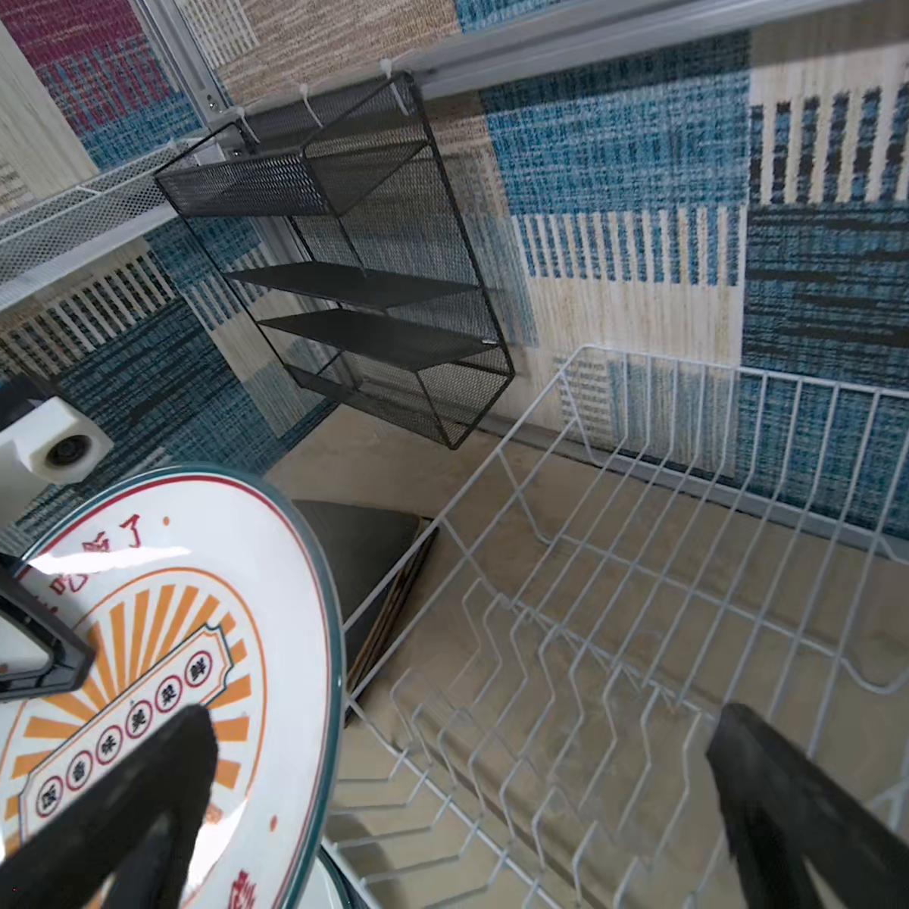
Tell me the sideways offset of the round plate seen at (182, 570) relative to the end effector. No need to be exact. Say it as you would aloud. one hundred nineteen millimetres to the left
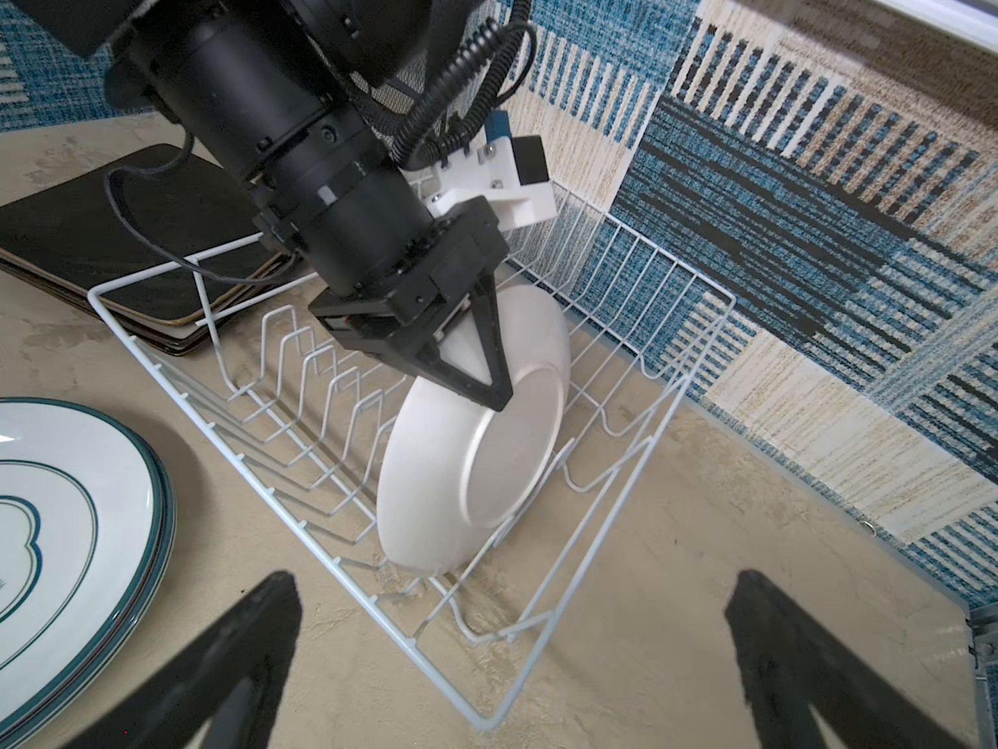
Tell me the sideways offset of the dish rack seen at (293, 402) relative to the end effector. No need to be exact. Say it as you would aloud. one hundred ninety-three millimetres to the left
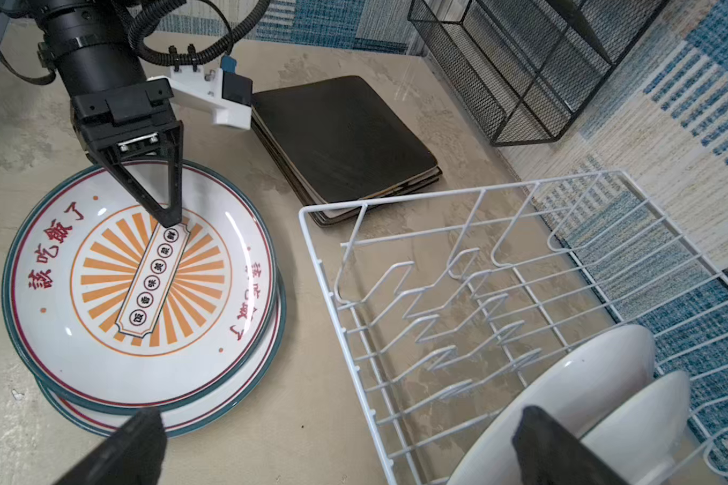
Tell me the sideways offset of the round plate seen at (126, 341) relative to the end effector. No need to be exact. Say it as you would aloud. one hundred seventy-six millimetres to the left
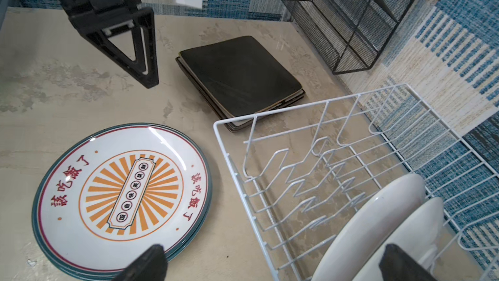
Tell me the sideways offset of the round plate seen at (123, 197) relative to the end effector. No need to be exact. Say it as you would aloud. two hundred five millimetres to the left
